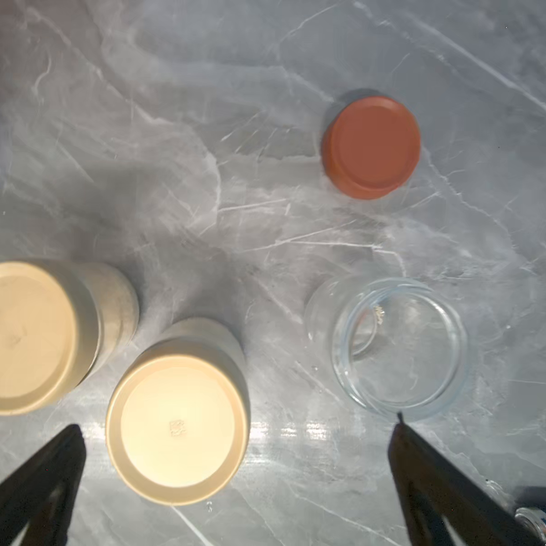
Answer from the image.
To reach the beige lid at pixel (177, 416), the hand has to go left.
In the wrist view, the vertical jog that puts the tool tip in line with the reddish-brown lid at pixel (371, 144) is 6 centimetres up.
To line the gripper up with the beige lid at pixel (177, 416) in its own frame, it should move 3 centimetres left and 6 centimetres down.
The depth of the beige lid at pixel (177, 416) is 17 centimetres.
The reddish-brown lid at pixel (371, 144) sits 27 centimetres from the camera.
